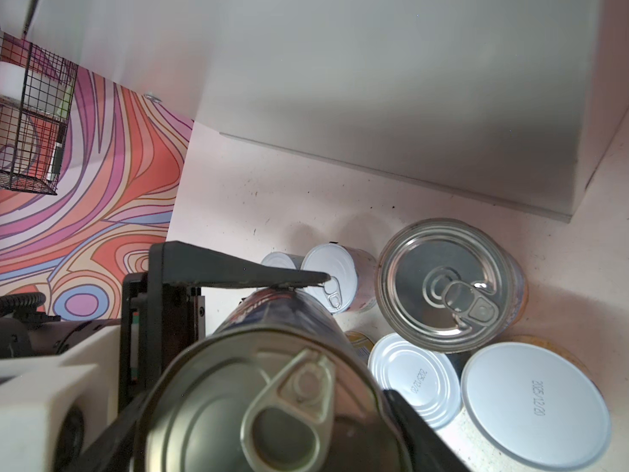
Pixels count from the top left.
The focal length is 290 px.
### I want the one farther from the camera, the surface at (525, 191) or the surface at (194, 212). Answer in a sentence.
That would be the surface at (194, 212).

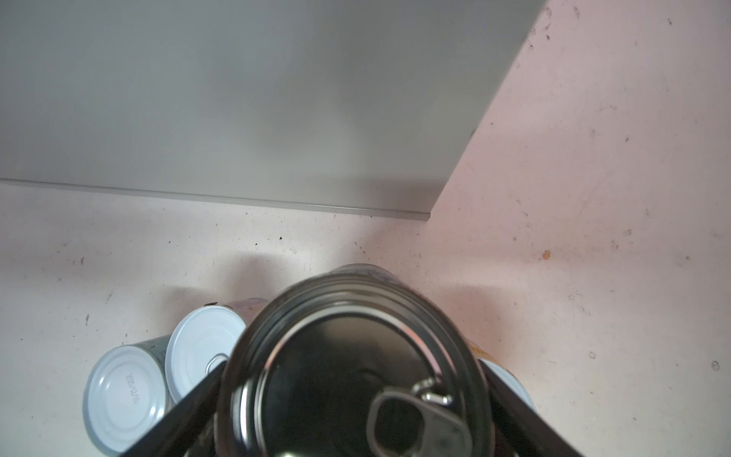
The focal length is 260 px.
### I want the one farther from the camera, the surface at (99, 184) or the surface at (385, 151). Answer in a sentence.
That would be the surface at (99, 184).

